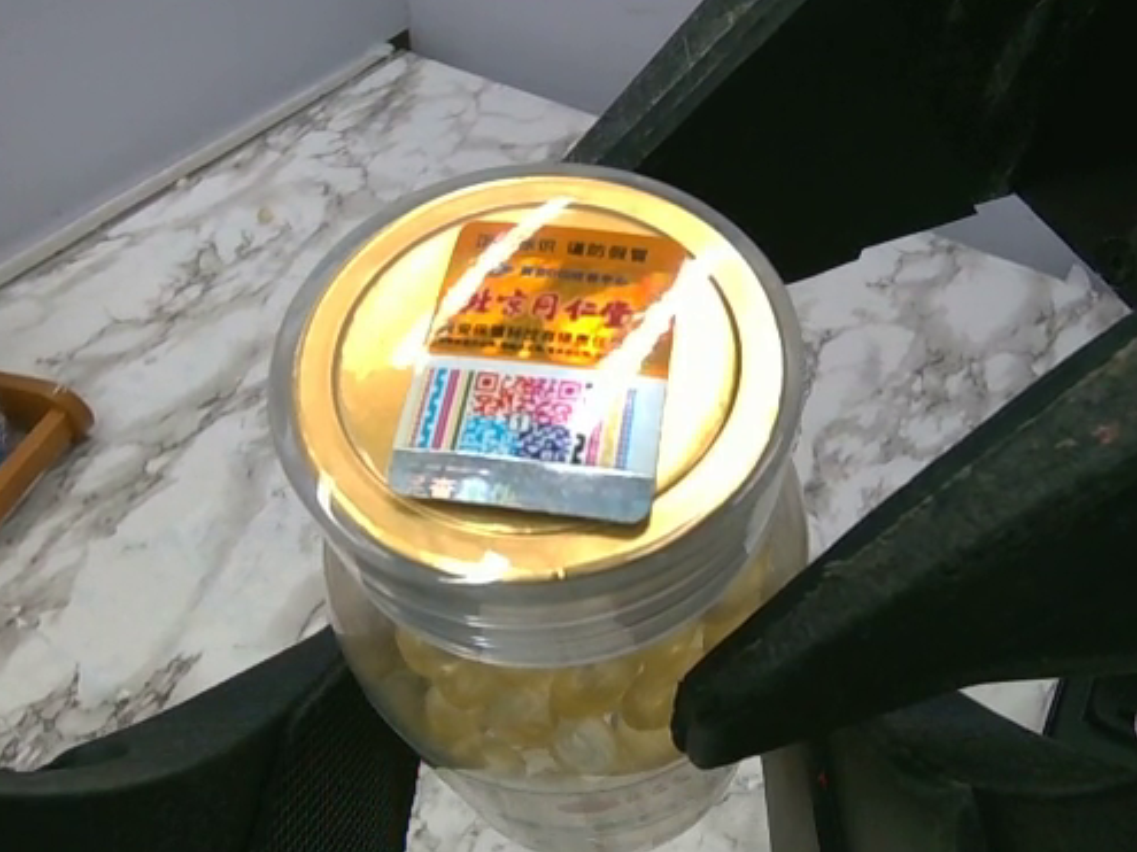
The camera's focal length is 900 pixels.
I want to know how far the round gold-topped cap near (364, 336) is from the jar near (536, 563).
=> 2.2 centimeters
Which lies at the greater depth: the yellow pill near (589, 690) or the jar near (536, 563)?
=> the yellow pill
How much is the width of the round gold-topped cap near (364, 336)?
=> 3.5 centimeters
